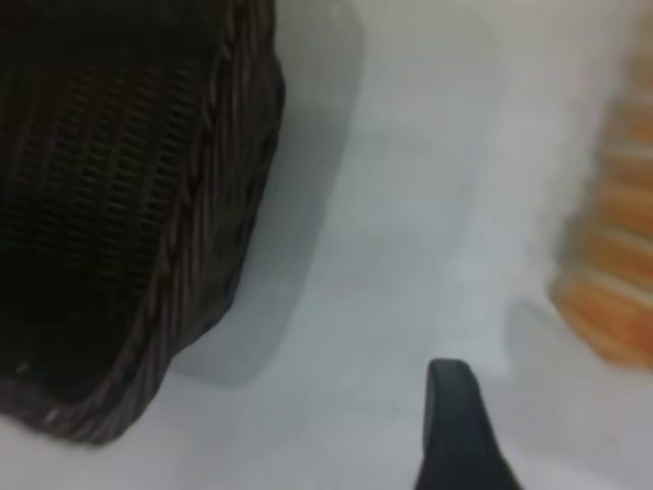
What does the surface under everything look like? It is a plain, smooth, whitish surface with soft shadows on it.
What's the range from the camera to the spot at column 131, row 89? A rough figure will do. 34 centimetres
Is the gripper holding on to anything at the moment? Nothing that can be seen
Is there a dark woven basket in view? Yes, a dark woven basket is in view.
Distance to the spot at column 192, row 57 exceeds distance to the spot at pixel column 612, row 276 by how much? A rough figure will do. 10 centimetres
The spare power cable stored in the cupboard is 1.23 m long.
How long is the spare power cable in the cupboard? 1.23 m
